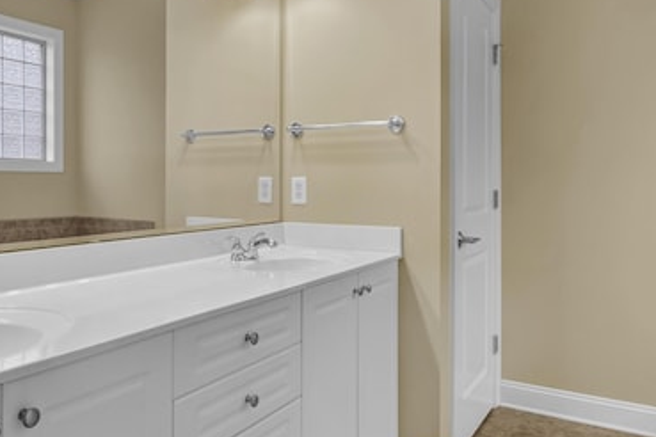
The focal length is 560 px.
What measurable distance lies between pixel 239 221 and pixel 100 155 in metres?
0.76

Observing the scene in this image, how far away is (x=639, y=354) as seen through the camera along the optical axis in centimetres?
283

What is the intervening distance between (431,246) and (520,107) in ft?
3.91

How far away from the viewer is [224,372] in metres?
1.24

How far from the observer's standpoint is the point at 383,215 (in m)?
2.22

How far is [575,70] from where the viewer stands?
9.34 ft

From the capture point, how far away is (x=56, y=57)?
1.36 metres

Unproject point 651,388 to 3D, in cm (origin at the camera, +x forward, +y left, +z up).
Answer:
(281, -141, -75)

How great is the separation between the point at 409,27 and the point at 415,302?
40.7 inches

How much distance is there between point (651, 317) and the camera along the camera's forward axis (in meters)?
2.80

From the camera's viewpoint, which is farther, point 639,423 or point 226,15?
point 639,423

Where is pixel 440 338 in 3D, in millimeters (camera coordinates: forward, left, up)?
(2189, -396, -436)

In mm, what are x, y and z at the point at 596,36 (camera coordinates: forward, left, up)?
(2799, -1236, 863)

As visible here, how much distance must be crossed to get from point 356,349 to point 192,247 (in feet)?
2.09

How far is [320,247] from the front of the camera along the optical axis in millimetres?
2326

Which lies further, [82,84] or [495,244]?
[495,244]

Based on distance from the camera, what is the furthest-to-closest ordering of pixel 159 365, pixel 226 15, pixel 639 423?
pixel 639 423
pixel 226 15
pixel 159 365

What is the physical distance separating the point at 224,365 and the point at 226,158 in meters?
1.06

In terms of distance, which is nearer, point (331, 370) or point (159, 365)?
point (159, 365)

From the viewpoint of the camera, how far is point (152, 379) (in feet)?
3.41

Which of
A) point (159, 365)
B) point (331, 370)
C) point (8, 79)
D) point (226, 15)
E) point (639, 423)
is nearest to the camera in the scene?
point (159, 365)

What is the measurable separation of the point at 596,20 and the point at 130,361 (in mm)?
2687

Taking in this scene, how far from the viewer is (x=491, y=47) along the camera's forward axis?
2.86m
